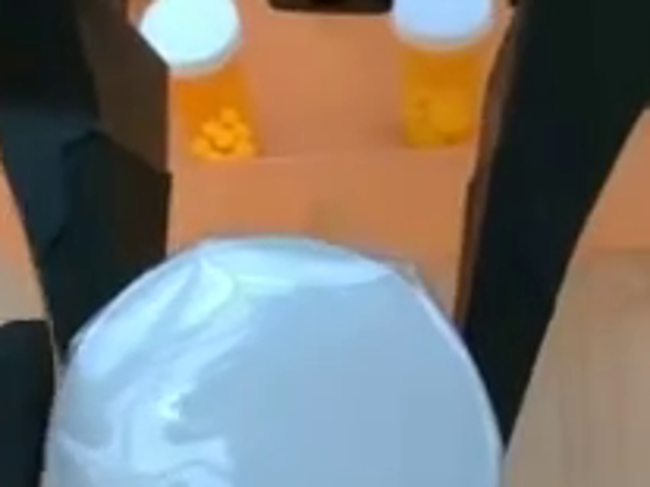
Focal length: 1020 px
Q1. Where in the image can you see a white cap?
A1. (277, 416)

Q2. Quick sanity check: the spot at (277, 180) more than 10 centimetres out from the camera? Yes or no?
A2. yes

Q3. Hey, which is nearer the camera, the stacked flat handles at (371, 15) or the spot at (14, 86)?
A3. not found

